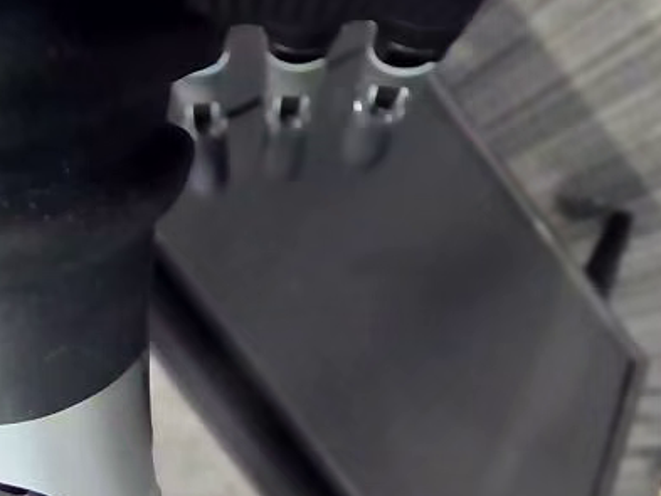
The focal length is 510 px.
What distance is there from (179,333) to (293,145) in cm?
13.1

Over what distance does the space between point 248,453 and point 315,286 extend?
4.32 inches

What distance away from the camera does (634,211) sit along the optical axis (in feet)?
2.271

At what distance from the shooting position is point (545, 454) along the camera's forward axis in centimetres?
41.6

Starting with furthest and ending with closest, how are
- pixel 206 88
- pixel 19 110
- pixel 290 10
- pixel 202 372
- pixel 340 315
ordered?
pixel 340 315, pixel 202 372, pixel 206 88, pixel 290 10, pixel 19 110

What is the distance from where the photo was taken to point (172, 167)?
6.0 cm

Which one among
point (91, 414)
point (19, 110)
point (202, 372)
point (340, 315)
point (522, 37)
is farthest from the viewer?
point (522, 37)

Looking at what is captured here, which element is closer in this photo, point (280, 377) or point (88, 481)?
point (88, 481)

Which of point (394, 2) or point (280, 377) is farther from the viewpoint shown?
point (280, 377)

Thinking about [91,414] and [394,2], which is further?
[394,2]

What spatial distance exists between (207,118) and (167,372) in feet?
0.479

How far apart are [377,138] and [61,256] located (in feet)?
0.438

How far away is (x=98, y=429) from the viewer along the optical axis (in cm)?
6.6

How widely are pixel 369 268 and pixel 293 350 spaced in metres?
0.092

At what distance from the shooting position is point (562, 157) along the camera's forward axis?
2.274ft

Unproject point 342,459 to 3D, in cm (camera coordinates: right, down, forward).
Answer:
(0.5, 12.0, 29.7)

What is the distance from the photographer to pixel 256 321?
0.955 feet

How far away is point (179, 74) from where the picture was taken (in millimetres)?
61

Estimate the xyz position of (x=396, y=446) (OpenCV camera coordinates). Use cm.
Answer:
(3.8, 12.1, 32.5)

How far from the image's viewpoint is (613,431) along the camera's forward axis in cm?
49.0

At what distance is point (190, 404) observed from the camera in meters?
0.252

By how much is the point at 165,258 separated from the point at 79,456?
211 mm

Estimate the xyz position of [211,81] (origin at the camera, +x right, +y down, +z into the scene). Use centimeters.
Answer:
(-3.7, -5.2, 15.4)
